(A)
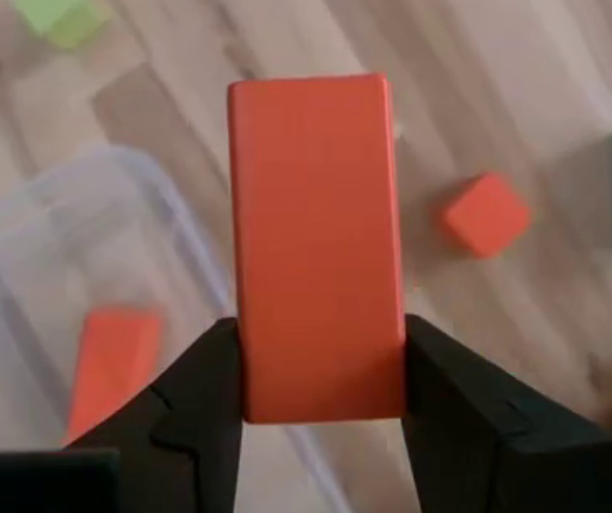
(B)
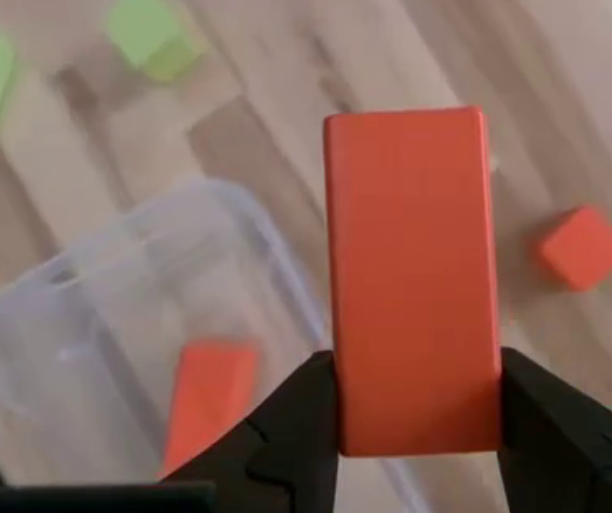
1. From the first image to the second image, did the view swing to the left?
yes
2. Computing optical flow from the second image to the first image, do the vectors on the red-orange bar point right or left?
left
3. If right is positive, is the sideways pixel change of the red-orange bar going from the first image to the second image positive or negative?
positive
